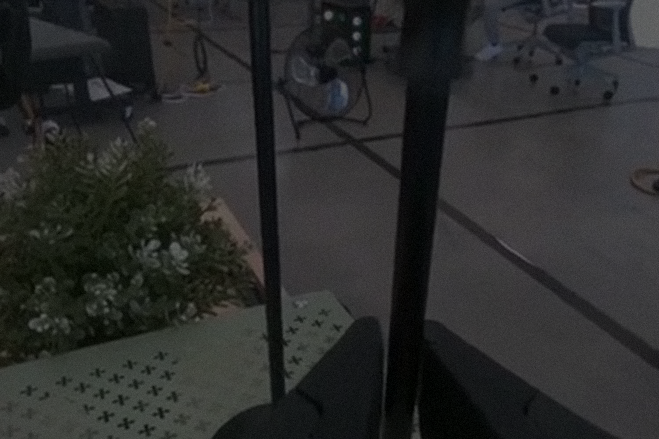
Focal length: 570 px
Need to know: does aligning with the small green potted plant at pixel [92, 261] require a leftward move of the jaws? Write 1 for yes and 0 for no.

1

